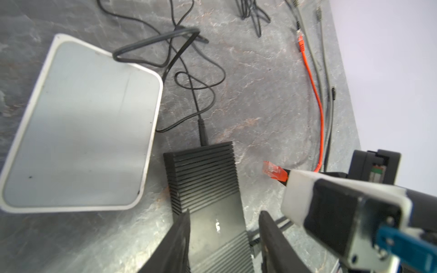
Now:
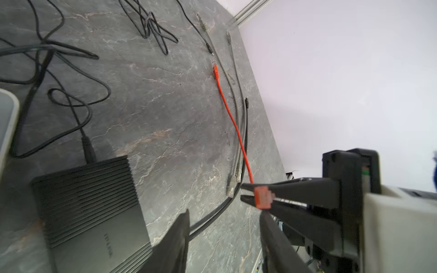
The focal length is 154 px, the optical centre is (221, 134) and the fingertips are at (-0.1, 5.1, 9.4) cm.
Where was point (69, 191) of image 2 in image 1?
[192, 168]
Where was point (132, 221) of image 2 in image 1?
[235, 206]
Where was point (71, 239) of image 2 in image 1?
[194, 212]
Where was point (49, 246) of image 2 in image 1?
[178, 212]
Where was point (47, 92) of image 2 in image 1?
[174, 75]
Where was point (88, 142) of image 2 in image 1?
[203, 125]
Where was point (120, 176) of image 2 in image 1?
[227, 161]
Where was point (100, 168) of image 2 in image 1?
[213, 150]
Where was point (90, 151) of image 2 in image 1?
[204, 133]
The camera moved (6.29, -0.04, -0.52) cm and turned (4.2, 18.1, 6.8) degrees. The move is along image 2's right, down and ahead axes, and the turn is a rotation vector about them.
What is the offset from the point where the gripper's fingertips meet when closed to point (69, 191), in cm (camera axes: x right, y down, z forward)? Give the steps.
Same point in image 1: (192, 168)
Lens distortion: small
Without the rotation = (192, 168) rotated by (-4.2, -18.1, -6.8) degrees = (141, 192)
Shift in x = 141 - 69 = 72 px
Pixels from centre = 141 - 221 = -80 px
Depth = (focal length * move right - pixels from centre * move ahead) / shift = (154 * 6.29 - (-80) * (-0.52)) / 72 = (968.66 - 41.6) / 72 = 927.06 / 72 = 12.9 cm
Right of the camera: about -12.8 cm
Down from the camera: about 4.5 cm
From the fingertips = (right, down, depth) - fingertips = (-12.8, 4.5, 12.9) - (-0.1, 5.1, 9.4) = (-12.7, -0.6, 3.5) cm
Is that point where the fingertips would close? no
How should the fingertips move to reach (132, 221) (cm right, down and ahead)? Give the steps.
Same point in image 1: (235, 206)
Lens distortion: small
Without the rotation = (235, 206) rotated by (-4.2, -18.1, -6.8) degrees = (195, 222)
Shift in x = 195 - 132 = 63 px
Pixels from centre = 195 - 221 = -26 px
Depth = (focal length * move right - pixels from centre * move ahead) / shift = (154 * 6.29 - (-26) * (-0.52)) / 63 = (968.66 - 13.52) / 63 = 955.14 / 63 = 15.2 cm
Right of the camera: about -8.8 cm
Down from the camera: about 8.0 cm
From the fingertips = (right, down, depth) - fingertips = (-8.8, 8.0, 15.2) - (-0.1, 5.1, 9.4) = (-8.7, 2.9, 5.8) cm
Is that point where the fingertips would close? no
